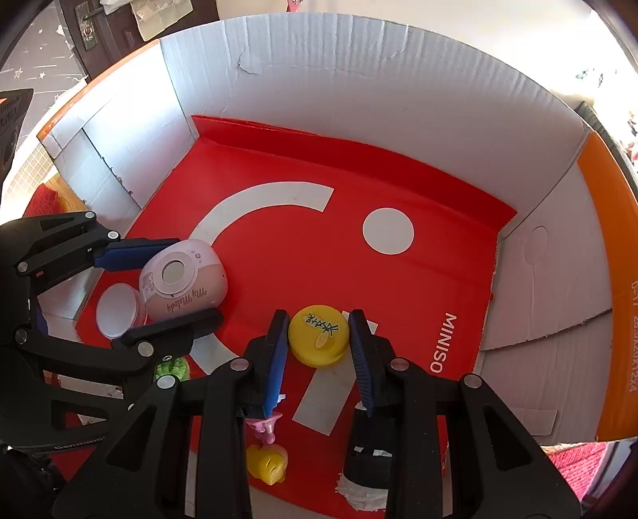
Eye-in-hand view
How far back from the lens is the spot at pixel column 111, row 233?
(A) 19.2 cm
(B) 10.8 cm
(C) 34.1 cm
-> B
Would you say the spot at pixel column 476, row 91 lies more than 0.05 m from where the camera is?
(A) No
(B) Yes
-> B
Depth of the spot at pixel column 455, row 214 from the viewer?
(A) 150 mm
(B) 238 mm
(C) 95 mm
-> A
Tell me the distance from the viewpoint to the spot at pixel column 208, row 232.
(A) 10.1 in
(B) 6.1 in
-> B
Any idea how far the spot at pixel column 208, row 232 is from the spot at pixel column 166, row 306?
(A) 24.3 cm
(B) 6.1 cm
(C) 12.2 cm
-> B
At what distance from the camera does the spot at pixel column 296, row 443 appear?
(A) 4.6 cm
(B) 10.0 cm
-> B
